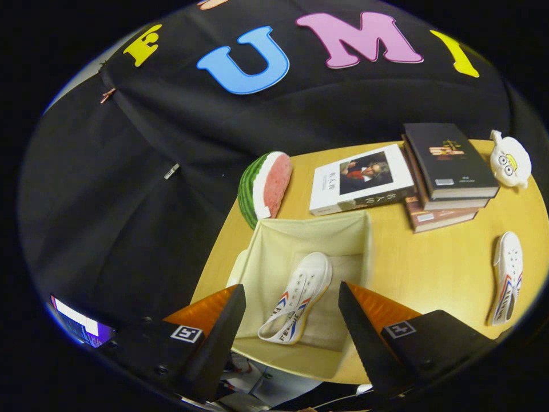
- If you measured straight from the white book seen at (x=358, y=178) to the watermelon slice toy seen at (x=264, y=186) with a ruler, what would you get? (Unit: centimeters) A rough figure will do.
- 26 centimeters
- If you measured straight from the surface at (x=354, y=250) to the surface at (x=219, y=113) with a ruler, what would you get? (Unit: centimeters) A rough figure will do.
- 79 centimeters
- If you measured straight from the table seen at (x=436, y=269) to the cream fabric storage box seen at (x=347, y=232) with a ruler, what would you get? (Unit: centimeters) A rough figure will do.
- 23 centimeters
- If you measured straight from the surface at (x=251, y=285) to the surface at (x=406, y=121) with a ruler, what would you get? (Unit: centimeters) A rough figure will do.
- 79 centimeters
- If you measured straight from the surface at (x=154, y=310) to the surface at (x=192, y=168) with a ruler, what would you get? (Unit: centimeters) A rough figure will do.
- 91 centimeters
- Report the depth value at the table seen at (x=436, y=269). (Unit: centimeters) A rough figure will do.
- Estimated at 25 centimeters.
- Looking at this photo, what's the depth of the watermelon slice toy seen at (x=264, y=186)? (Unit: centimeters) A rough figure will do.
- Its depth is about 53 centimeters.
- Work out how far the white book seen at (x=358, y=178) is from the camera's viewpoint. (Unit: centimeters) A rough figure will do.
- Roughly 43 centimeters from the viewpoint.
